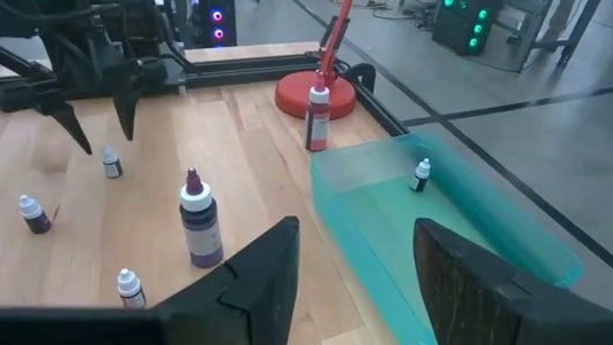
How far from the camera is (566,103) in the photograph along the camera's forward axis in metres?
2.613

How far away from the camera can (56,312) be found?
0.037 metres

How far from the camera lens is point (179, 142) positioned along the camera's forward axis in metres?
0.575

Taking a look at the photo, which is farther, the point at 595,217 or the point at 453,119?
the point at 453,119

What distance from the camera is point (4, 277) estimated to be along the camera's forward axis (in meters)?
0.379

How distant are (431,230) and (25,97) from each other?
454 mm

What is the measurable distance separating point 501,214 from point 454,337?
0.390 metres

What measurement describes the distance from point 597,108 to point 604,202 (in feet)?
3.803

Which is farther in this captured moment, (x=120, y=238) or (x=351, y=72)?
(x=351, y=72)

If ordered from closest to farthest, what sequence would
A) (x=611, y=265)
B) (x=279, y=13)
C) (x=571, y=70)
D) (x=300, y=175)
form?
(x=300, y=175) → (x=611, y=265) → (x=571, y=70) → (x=279, y=13)

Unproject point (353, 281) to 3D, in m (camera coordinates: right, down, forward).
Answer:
(0.050, 0.116, 0.394)

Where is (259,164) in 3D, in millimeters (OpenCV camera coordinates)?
(-67, -11, 544)

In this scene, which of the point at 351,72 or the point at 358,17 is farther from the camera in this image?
the point at 358,17

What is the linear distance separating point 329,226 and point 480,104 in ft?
8.063

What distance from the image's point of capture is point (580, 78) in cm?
297.1

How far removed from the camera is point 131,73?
1.369ft

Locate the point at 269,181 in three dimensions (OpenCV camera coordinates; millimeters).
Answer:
(-50, 13, 515)

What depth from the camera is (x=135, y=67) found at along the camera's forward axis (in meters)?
0.421

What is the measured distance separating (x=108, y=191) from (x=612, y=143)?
2.760 m

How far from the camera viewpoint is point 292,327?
1.151ft

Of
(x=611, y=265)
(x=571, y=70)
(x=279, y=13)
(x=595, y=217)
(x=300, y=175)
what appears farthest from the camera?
(x=279, y=13)

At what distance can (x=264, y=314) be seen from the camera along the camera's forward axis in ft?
0.228

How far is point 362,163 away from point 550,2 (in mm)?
3304
